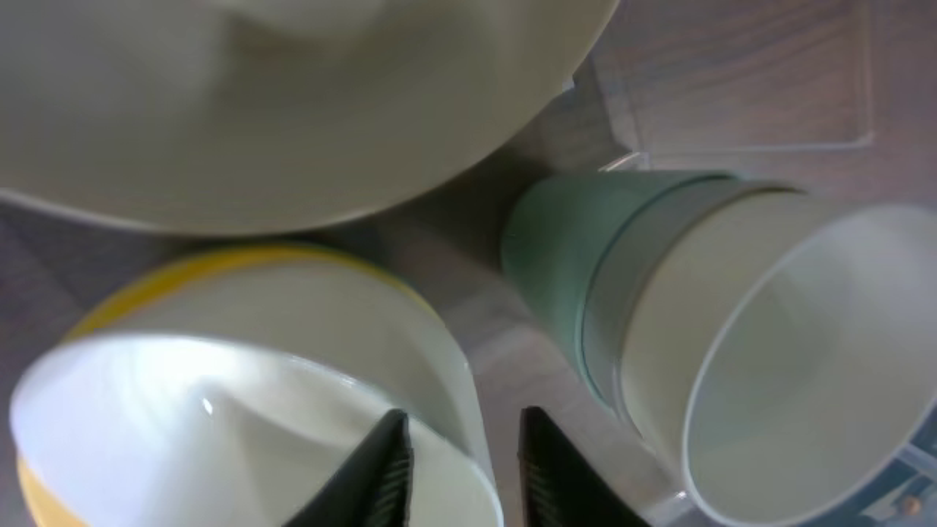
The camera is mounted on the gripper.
the white cup located at [779, 360] along-axis offset from fingertips (centimeters):
4
sideways move to the white cup located at [779, 360] (centimeters):
right: 9
